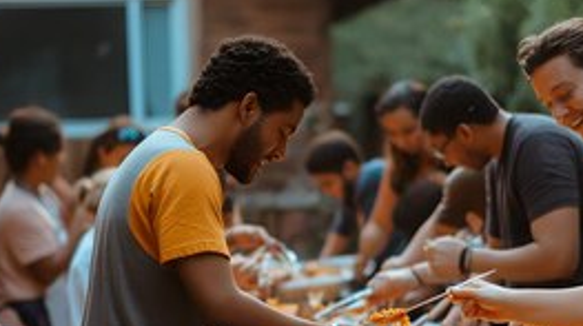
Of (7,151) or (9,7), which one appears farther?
(9,7)

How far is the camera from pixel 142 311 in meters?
4.68

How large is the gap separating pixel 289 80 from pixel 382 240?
5.14 metres

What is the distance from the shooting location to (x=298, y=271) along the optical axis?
9457mm

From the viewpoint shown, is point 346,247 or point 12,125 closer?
point 12,125

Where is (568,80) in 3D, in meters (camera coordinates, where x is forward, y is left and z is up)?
(6.00, -0.92, 0.27)

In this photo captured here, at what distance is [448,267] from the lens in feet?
22.1

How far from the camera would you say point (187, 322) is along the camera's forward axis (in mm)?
4716

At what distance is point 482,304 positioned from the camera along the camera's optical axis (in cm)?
533

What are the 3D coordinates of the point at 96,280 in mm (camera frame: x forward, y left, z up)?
(4781, 516, -311)

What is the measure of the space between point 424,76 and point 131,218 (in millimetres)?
21402

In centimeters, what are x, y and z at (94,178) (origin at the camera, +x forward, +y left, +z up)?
(884, 96, -8)

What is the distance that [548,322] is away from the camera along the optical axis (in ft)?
17.0

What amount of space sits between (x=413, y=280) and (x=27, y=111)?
2.88m

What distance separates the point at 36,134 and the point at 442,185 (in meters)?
2.15

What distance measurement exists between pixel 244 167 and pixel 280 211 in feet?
31.7

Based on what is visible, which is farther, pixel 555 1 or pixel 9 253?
pixel 555 1

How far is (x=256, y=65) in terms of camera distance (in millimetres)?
4870

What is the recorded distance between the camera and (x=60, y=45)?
48.3 ft

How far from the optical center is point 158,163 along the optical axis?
4608 mm

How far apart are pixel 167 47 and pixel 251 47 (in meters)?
9.85

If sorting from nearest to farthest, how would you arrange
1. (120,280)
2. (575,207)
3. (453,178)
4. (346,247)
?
(120,280) < (575,207) < (453,178) < (346,247)

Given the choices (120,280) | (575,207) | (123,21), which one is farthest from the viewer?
(123,21)
